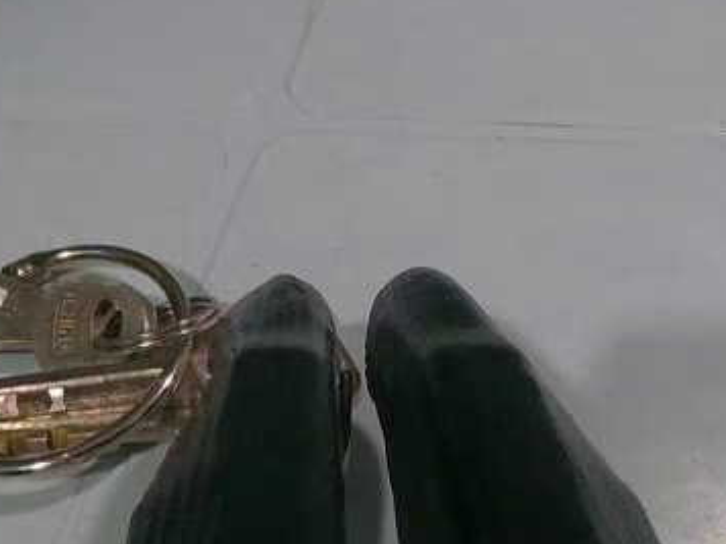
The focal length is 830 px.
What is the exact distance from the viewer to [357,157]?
15.2cm

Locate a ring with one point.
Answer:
[52,359]

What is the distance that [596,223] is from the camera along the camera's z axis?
0.462ft

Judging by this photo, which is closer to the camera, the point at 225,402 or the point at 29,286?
the point at 225,402

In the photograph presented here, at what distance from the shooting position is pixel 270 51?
0.17 metres

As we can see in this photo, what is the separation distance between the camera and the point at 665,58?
173mm

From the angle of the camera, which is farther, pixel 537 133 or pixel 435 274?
pixel 537 133

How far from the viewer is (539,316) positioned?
0.417 ft

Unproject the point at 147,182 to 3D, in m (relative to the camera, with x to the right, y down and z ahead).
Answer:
(-0.039, -0.016, 0.148)

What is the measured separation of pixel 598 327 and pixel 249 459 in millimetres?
75

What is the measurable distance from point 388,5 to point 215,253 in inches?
3.26

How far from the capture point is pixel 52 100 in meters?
0.16

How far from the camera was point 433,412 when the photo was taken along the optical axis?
73 millimetres

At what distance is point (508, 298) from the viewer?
12.9cm

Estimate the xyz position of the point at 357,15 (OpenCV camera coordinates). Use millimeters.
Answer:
(-1, -57, 184)

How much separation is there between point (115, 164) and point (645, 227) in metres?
0.09

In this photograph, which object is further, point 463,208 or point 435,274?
point 463,208

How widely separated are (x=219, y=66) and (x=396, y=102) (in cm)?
3.9
